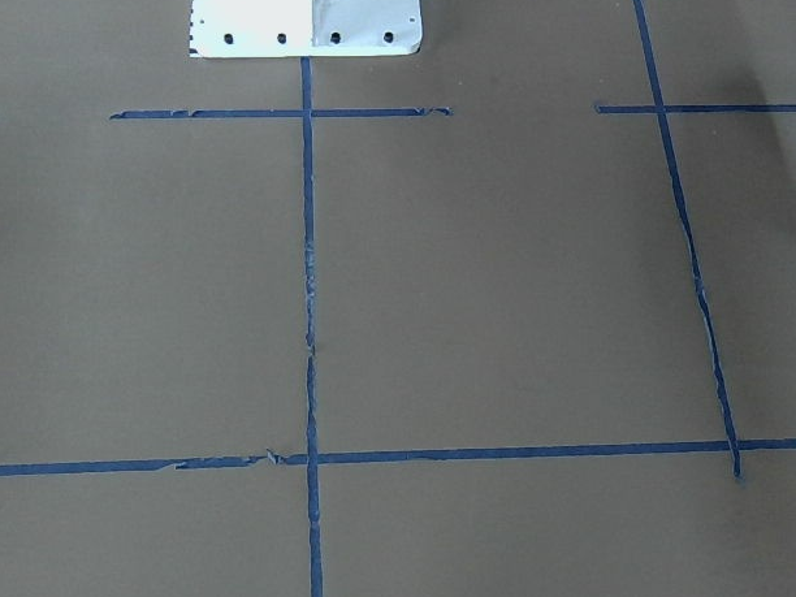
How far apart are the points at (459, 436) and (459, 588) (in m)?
0.141
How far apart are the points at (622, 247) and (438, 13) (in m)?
0.364
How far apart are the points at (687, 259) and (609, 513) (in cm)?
29.7
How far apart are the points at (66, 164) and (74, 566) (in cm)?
43.1
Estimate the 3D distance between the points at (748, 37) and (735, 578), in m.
0.649
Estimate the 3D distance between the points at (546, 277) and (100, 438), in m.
0.469
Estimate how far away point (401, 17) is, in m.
1.044
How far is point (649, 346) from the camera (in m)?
0.898
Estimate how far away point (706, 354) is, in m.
0.900
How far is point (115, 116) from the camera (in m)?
0.982
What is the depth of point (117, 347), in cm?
87.6
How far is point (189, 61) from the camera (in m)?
1.019
